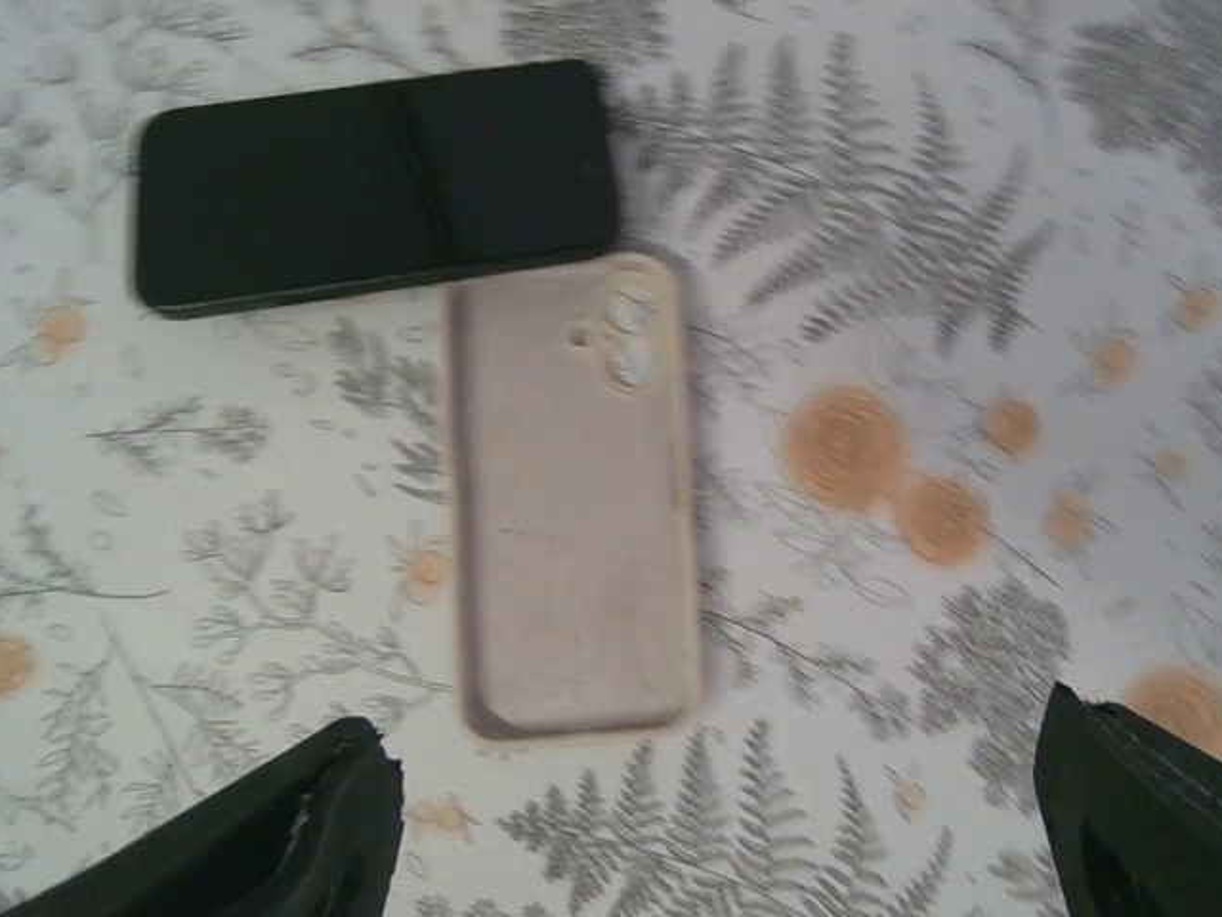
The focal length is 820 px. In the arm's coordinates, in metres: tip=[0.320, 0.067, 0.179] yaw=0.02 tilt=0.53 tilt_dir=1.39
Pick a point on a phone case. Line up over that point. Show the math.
Phone case: pixel (568, 425)
Going straight down, the gripper lands at: (680, 612)
Offset right in the picture ≈ -0.036 m
Offset up in the picture ≈ 0.060 m
Picture right, in the arm's axes = (cos(yaw), sin(yaw)) = (cos(0.02), sin(0.02)) = (1.000, 0.020)
Picture up, in the arm's axes = (-sin(yaw), cos(yaw)) = (-0.020, 1.000)
Move = offset right × picture right + offset up × picture up = -0.036 × (1.000, 0.020) + 0.060 × (-0.020, 1.000) = (-0.037, 0.059) m
New position = tip + move = (0.320, 0.067) + (-0.037, 0.059) = (0.283, 0.126) m
Distance to move = √((-0.037)² + 0.059²) = 0.070 m
Already lined up (within 0.02 m)? 0.070 ≥ 0.02, so no
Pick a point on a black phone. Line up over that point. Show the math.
Black phone: pixel (428, 180)
Going straight down, the gripper lands at: (680, 612)
Offset right in the picture ≈ -0.077 m
Offset up in the picture ≈ 0.136 m
Picture right, in the arm's axes = (cos(yaw), sin(yaw)) = (cos(0.02), sin(0.02)) = (1.000, 0.020)
Picture up, in the arm's axes = (-sin(yaw), cos(yaw)) = (-0.020, 1.000)
Move = offset right × picture right + offset up × picture up = -0.077 × (1.000, 0.020) + 0.136 × (-0.020, 1.000) = (-0.080, 0.134) m
New position = tip + move = (0.320, 0.067) + (-0.080, 0.134) = (0.240, 0.201) m
Distance to move = √((-0.080)² + 0.134²) = 0.156 m
Already lined up (within 0.02 m)? 0.156 ≥ 0.02, so no
